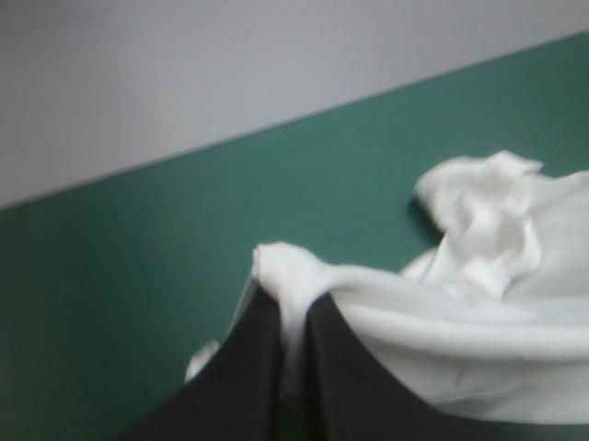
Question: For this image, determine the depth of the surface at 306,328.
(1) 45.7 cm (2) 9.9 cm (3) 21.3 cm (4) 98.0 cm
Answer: (2) 9.9 cm

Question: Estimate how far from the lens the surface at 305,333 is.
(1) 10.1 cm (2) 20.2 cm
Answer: (1) 10.1 cm

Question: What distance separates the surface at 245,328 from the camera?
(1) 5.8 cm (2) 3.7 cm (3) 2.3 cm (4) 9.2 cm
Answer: (4) 9.2 cm

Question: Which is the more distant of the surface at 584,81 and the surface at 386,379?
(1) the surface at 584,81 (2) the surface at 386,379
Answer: (1) the surface at 584,81

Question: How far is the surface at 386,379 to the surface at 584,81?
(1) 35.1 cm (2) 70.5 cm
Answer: (2) 70.5 cm

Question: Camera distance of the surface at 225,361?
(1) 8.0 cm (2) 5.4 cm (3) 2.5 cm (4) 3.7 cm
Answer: (1) 8.0 cm

